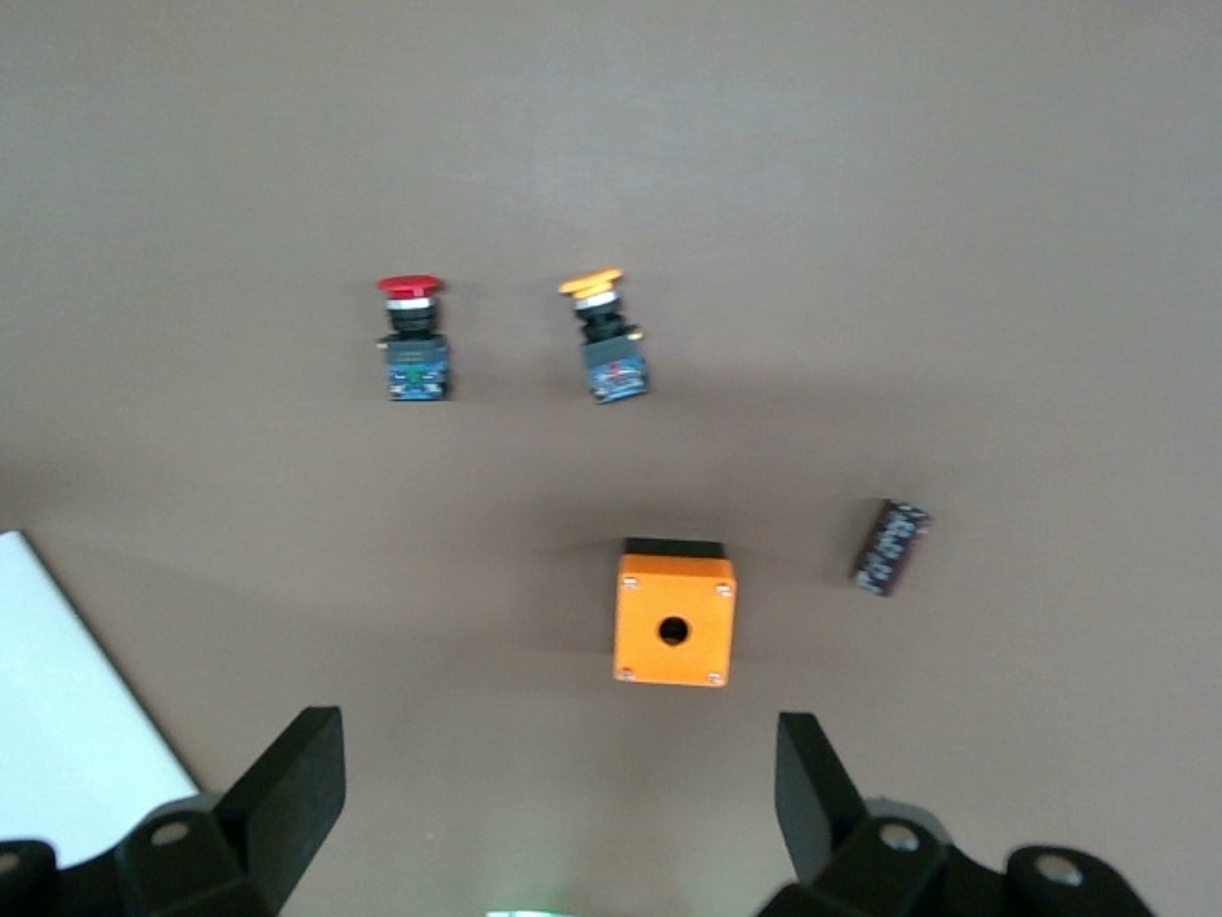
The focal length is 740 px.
Determine whether the orange box is narrower than 1.9 in.
nope
What's the range from the camera to the orange box?
18.5 in
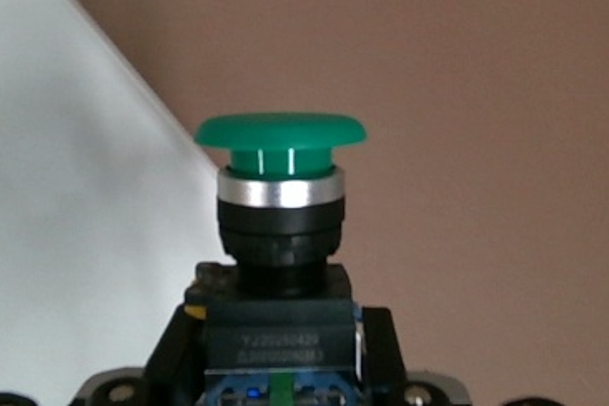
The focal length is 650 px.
Determine whether the green cap is narrower than 1.4 in.
yep
What's the range from the camera to the green cap?
5.4 in
